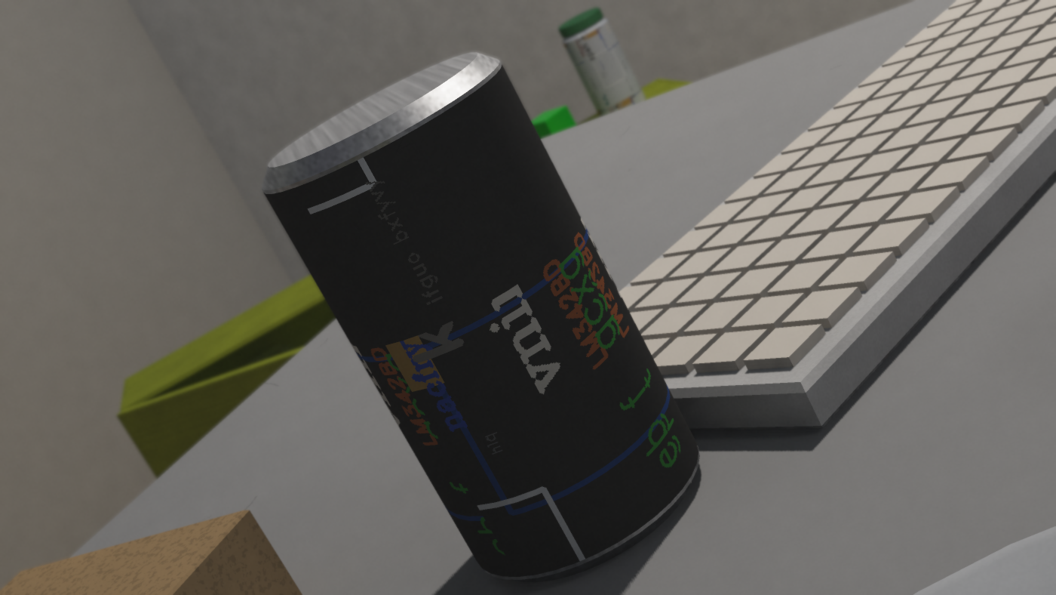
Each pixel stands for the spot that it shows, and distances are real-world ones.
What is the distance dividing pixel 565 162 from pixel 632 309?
0.334 meters

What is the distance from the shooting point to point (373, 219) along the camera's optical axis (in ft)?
1.077

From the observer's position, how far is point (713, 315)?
42.5cm

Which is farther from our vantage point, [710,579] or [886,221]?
[886,221]

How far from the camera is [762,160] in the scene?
612mm

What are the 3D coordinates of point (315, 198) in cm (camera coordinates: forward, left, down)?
(33.1, 4.9, -2.3)

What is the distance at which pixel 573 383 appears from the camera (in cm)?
34.4

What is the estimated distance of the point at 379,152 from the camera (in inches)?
12.71

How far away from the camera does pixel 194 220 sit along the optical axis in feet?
12.707

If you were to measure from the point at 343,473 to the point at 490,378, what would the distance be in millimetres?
186

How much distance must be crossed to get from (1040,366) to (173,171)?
368.8cm

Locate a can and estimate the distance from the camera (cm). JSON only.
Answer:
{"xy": [486, 319], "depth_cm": 33.5}

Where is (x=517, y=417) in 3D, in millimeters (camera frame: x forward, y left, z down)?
(342, 3, 28)

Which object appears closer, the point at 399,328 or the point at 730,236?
the point at 399,328

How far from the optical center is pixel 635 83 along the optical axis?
1914 mm

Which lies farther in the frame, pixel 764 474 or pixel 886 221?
pixel 886 221

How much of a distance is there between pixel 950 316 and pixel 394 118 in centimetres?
16.4

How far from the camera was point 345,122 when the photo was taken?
35.4 centimetres
